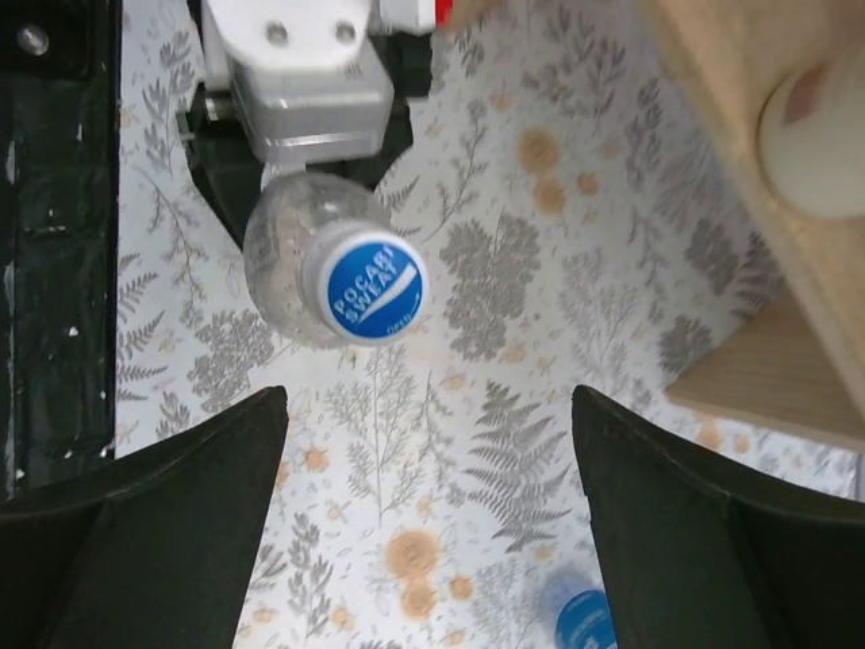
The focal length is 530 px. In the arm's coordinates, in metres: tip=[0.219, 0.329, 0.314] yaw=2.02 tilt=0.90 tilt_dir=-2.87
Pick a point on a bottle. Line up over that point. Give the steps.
Bottle: pixel (334, 280)
Going straight down, the gripper lands at: (354, 355)
Error right in the picture ~ -0.026 m
Error up in the picture ~ 0.030 m
Picture right, in the arm's axes = (cos(yaw), sin(yaw)) = (cos(2.02), sin(2.02)) = (-0.434, 0.901)
Picture up, in the arm's axes = (-sin(yaw), cos(yaw)) = (-0.901, -0.434)
Move = error right * picture right + error up * picture up = -0.026 * (-0.434, 0.901) + 0.030 * (-0.901, -0.434) = (-0.016, -0.036) m
New position = tip + move = (0.219, 0.329) + (-0.016, -0.036) = (0.203, 0.293) m
Length of the move = sqrt((-0.016)**2 + (-0.036)**2) = 0.039 m
Lined up already (within 0.02 m)? 0.039 >= 0.02, so no
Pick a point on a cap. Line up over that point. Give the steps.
Cap: pixel (365, 280)
Going straight down, the gripper lands at: (354, 355)
Error right in the picture ~ -0.020 m, ignoring height (the point only appears right of the landing spot because of the viewpoint)
Error up in the picture ~ 0.031 m
Picture right, in the arm's axes = (cos(yaw), sin(yaw)) = (cos(2.02), sin(2.02)) = (-0.434, 0.901)
Picture up, in the arm's axes = (-sin(yaw), cos(yaw)) = (-0.901, -0.434)
Move = error right * picture right + error up * picture up = -0.020 * (-0.434, 0.901) + 0.031 * (-0.901, -0.434) = (-0.019, -0.031) m
New position = tip + move = (0.219, 0.329) + (-0.019, -0.031) = (0.200, 0.298) m
Length of the move = sqrt((-0.019)**2 + (-0.031)**2) = 0.036 m
Lined up already (within 0.02 m)? 0.036 >= 0.02, so no
